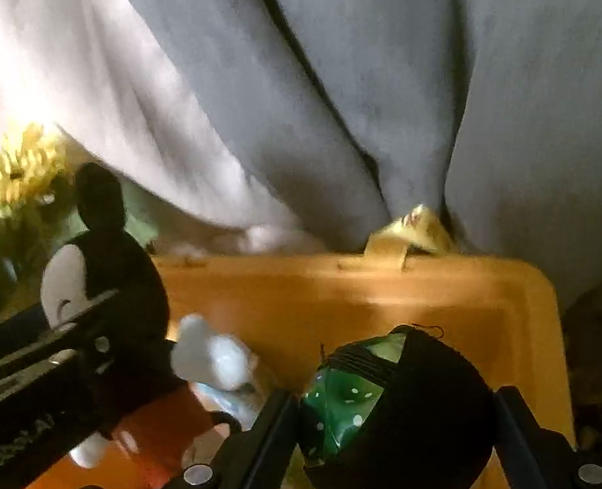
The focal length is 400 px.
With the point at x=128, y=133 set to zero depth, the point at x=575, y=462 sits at -22.8 cm.
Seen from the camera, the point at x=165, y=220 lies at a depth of 30.3 cm.
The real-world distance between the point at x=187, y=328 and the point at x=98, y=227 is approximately 6.5 cm.
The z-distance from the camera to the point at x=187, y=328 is 11.9 cm.
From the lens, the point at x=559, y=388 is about 12.6 cm away.
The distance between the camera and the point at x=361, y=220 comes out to 25.7 cm.
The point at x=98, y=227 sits 14.9 cm from the camera.
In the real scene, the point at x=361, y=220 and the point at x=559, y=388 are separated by 16.0 cm, point to point.
